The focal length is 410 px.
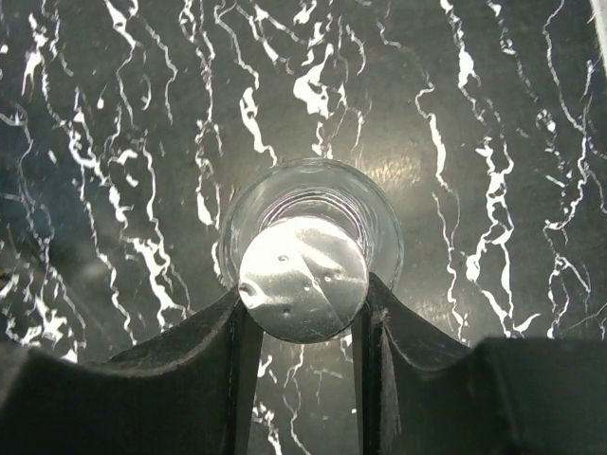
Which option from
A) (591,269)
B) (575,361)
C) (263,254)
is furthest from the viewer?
(591,269)

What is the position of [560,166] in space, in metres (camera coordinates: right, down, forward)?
(0.209, -0.050, 0.319)

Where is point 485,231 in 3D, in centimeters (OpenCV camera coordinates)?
(14.9, 0.3, 32.6)

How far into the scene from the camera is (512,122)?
12.65 inches

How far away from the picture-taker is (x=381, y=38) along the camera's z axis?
328 mm

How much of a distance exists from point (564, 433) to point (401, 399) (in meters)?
0.03

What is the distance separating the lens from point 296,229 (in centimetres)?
11.3

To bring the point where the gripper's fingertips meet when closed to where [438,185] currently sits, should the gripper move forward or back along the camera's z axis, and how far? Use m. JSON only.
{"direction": "forward", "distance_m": 0.178}

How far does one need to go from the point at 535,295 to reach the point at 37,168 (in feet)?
1.39

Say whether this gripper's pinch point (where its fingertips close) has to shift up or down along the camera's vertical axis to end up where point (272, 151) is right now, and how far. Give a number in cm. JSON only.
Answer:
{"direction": "up", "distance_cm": 8.1}

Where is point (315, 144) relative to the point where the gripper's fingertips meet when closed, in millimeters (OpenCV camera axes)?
(7, -86, 186)

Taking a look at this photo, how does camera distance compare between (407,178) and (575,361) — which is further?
(407,178)

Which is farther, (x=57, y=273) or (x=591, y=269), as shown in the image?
(x=57, y=273)

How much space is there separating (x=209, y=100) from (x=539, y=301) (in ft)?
1.04

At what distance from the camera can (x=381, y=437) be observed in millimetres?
81

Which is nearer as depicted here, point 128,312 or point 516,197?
point 516,197

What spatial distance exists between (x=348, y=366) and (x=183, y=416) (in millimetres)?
294

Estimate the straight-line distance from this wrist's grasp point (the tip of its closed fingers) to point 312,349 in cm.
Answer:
20.8

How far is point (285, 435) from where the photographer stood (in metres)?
0.34

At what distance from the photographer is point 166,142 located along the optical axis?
34.5 cm

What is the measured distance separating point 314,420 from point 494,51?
13.27 inches

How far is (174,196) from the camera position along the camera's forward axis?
0.35 m

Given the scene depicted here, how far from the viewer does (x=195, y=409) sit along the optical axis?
0.224 feet

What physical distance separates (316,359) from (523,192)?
21.8 cm

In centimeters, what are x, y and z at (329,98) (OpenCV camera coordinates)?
(2.2, -10.5, 33.3)

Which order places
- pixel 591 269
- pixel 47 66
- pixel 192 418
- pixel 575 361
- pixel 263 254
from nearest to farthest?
pixel 575 361, pixel 192 418, pixel 263 254, pixel 591 269, pixel 47 66

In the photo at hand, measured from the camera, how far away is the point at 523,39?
1.046 feet
